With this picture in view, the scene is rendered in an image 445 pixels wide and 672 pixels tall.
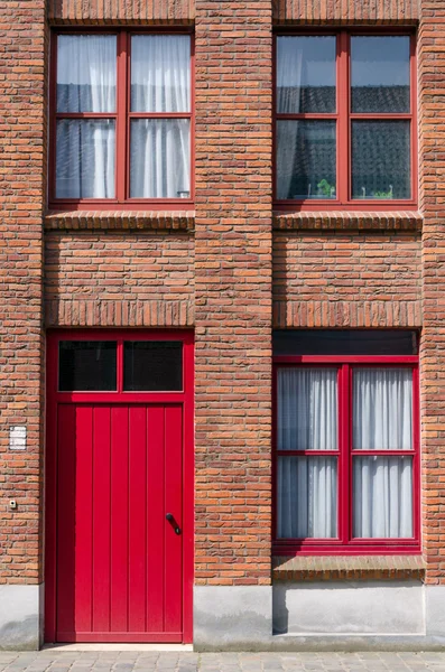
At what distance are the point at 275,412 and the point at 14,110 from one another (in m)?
4.11

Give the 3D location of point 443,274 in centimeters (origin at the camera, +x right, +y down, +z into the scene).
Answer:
(225, -62, 837)

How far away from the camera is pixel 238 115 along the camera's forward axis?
841 cm

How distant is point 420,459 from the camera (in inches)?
334

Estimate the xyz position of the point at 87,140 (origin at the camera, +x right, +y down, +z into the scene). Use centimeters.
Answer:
(-143, -208, 875)

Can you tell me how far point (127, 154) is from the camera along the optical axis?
868cm

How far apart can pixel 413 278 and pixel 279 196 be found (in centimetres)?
163

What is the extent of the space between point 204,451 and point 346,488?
1542 mm

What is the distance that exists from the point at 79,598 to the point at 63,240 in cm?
365

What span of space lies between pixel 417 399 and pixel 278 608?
2558 mm

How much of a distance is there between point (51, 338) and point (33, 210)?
4.35 ft

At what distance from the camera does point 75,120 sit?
8.74 m

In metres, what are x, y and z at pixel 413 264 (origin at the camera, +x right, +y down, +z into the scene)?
(1.96, -0.73, 8.45)

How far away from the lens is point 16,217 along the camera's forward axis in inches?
329

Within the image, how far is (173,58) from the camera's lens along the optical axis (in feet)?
28.7

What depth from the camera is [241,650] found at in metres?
8.06

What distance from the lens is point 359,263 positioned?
8.41 meters

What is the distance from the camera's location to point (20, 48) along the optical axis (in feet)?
27.6
